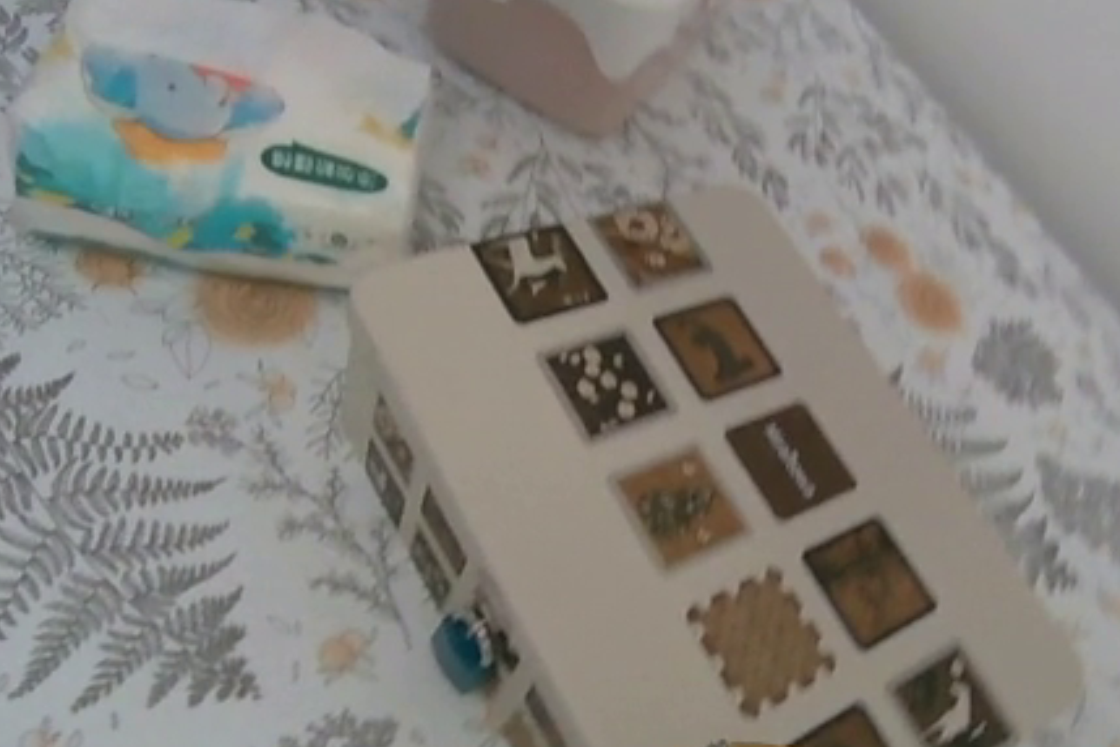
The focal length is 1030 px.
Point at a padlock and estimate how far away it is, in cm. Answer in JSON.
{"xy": [471, 651], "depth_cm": 34.2}
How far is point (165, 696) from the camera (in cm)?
33.5
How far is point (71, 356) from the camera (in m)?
0.381
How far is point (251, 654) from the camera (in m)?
0.351
